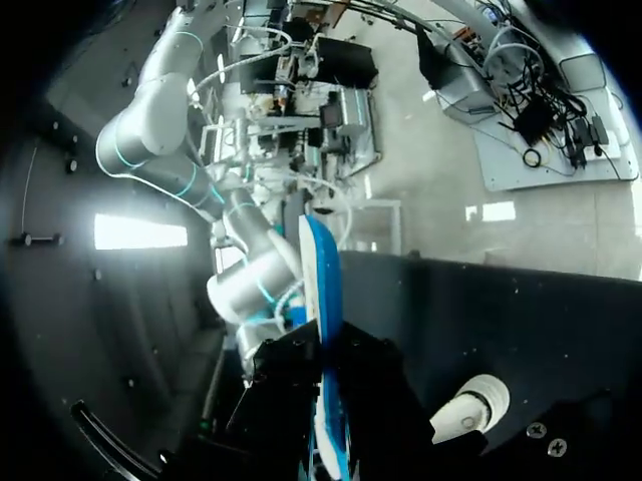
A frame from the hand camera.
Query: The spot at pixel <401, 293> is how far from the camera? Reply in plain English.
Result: It's about 0.4 metres away.
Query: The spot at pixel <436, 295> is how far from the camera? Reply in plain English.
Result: It's about 0.3 metres away.
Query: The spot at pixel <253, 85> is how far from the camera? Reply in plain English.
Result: It's about 1.5 metres away.
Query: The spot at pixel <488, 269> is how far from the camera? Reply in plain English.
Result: It's about 0.2 metres away.
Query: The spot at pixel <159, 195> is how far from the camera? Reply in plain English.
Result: It's about 2.9 metres away.
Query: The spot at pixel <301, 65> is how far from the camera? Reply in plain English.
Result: It's about 1.5 metres away.
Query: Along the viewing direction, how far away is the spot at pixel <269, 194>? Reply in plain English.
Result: The depth is 4.5 metres.
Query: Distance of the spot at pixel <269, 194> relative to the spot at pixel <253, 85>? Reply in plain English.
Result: That's roughly 3.1 metres.
